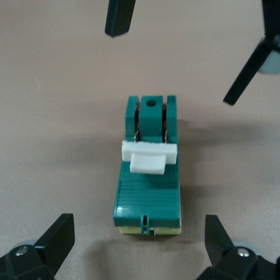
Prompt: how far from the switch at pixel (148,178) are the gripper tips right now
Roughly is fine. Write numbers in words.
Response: Thirty-eight millimetres.

